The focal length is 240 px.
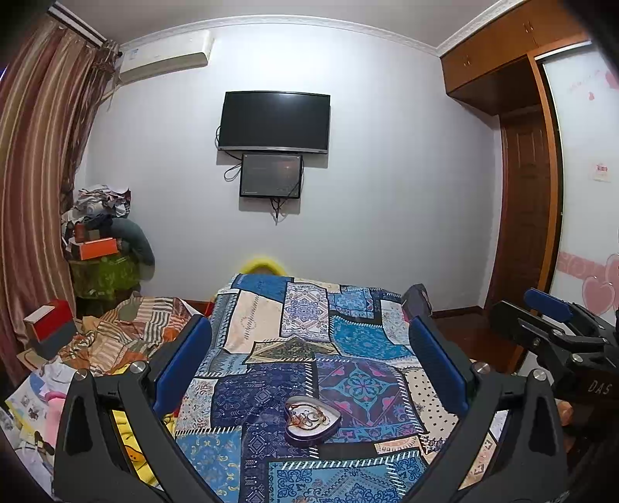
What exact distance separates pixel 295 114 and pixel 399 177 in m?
0.88

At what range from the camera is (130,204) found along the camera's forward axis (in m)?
1.44

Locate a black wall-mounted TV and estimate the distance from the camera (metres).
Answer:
[274,122], 1.397 metres

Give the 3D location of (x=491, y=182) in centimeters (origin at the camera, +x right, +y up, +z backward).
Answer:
(174.4, 64.8, -173.5)

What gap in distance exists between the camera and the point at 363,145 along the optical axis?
5.117ft

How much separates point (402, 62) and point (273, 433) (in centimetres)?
235.5

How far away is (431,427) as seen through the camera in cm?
31.3

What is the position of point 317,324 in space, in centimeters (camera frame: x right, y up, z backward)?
(2.4, -26.2, -80.7)

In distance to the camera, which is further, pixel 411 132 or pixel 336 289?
pixel 411 132

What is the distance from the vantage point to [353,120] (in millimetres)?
1515

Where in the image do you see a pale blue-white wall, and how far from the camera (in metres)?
(387, 174), 1.621 metres

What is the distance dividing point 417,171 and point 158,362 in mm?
1912

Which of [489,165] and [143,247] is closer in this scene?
[143,247]

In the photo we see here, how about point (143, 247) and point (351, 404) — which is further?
point (143, 247)

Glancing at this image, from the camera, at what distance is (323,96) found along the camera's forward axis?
1394mm

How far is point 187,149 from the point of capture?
1.43 m

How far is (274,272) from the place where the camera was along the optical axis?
5.465 feet

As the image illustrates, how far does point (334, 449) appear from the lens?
0.917ft

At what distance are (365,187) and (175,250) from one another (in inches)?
57.53
